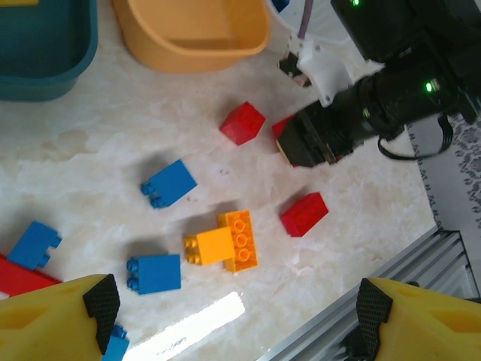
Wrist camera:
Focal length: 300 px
1. From the middle of the image, which direction, right or left, should a sideways sweep go so that it meets the small blue brick at (x=28, y=253) on its way to the border?
Left
2. If the photo were cut vertically halfway between the small blue brick at (x=28, y=253) and the orange-yellow lego at (x=237, y=221), would the orange-yellow lego at (x=237, y=221) be on the right or left piece?
Right
3. Of the statements the small blue brick at (x=28, y=253) is nearer or the orange-yellow lego at (x=237, y=221) is nearer, regarding closeness to the lens, which one holds?
The small blue brick is nearer
